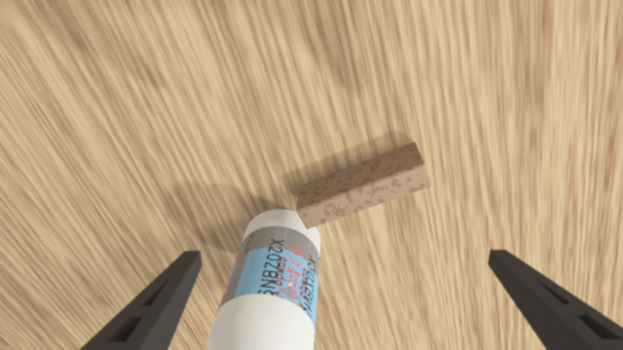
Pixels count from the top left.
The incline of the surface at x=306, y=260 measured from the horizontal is 90°.
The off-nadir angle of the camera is 29°.
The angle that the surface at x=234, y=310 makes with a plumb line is 0°.
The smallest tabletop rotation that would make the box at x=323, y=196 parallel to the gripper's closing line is 26°.
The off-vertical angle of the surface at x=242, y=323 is 23°.
